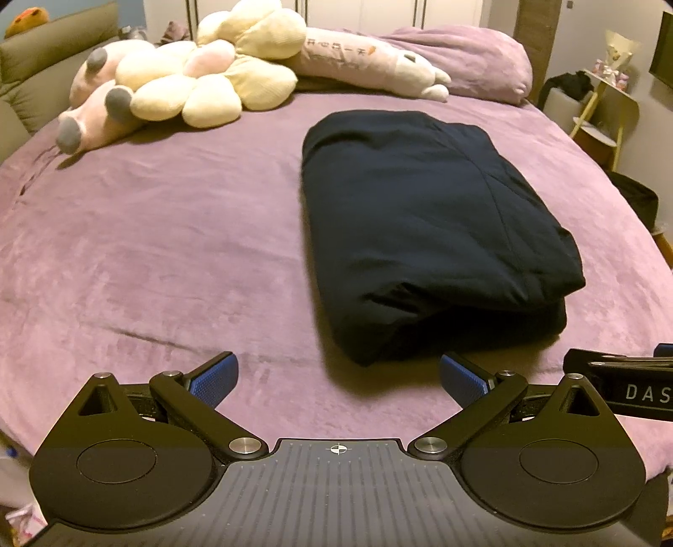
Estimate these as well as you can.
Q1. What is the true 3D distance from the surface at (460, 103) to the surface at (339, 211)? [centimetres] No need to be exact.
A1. 71 centimetres

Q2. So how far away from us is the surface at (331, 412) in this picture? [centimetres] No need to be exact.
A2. 25 centimetres

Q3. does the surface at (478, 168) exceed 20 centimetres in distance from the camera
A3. Yes

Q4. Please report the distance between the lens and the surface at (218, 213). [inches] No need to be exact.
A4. 16 inches

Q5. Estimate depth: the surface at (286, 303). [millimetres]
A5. 321 millimetres

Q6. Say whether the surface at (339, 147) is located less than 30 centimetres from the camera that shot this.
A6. No

